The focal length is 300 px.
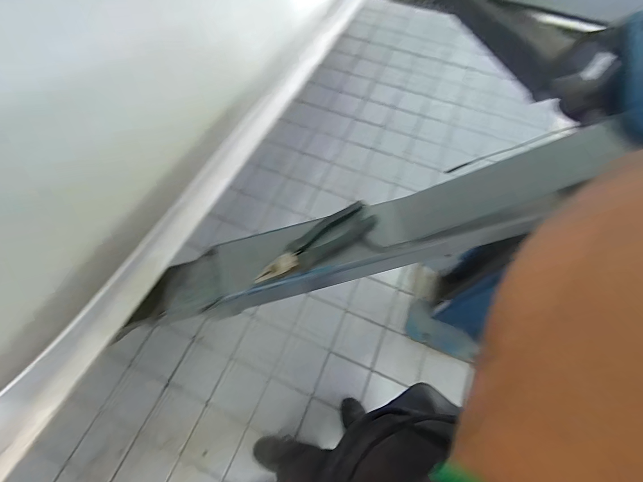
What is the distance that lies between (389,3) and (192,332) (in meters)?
2.45

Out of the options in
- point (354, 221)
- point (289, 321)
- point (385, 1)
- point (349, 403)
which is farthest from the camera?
point (385, 1)

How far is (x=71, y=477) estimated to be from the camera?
52.73 inches

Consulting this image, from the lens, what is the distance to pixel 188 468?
126.1cm

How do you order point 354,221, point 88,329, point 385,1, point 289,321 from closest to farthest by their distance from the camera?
point 88,329 < point 354,221 < point 289,321 < point 385,1

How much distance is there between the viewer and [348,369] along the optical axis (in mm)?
1484

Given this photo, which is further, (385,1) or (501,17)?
(385,1)

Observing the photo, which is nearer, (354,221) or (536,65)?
(354,221)

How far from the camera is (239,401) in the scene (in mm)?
1439

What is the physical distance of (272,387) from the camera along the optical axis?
1475 mm

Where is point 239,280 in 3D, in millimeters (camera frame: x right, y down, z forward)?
(-131, 63, 476)

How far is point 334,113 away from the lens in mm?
2211

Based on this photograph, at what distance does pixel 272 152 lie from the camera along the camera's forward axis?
75.27 inches

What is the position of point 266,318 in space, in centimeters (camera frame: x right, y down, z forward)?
(-28.5, 40.4, 155.1)

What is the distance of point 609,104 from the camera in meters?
0.58

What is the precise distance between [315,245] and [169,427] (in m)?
1.38

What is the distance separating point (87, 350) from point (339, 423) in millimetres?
1333

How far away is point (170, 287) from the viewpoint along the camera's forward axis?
1.571ft

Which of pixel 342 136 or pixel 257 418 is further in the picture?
pixel 342 136

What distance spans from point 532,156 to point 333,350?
1188 mm

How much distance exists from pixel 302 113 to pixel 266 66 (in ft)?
1.35

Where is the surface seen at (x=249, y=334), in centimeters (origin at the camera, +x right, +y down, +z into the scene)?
(-37.0, 48.2, 153.3)

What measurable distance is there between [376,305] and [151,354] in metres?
1.14
